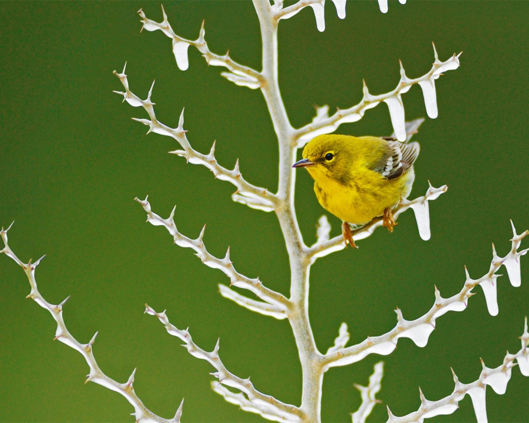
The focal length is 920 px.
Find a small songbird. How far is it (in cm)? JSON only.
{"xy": [360, 177], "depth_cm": 55.4}
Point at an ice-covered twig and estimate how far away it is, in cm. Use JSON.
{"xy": [434, 312], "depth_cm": 39.2}
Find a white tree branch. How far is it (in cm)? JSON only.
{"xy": [384, 98], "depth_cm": 40.6}
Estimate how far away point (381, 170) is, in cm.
55.9
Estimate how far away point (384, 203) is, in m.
0.547
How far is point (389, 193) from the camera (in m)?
0.549
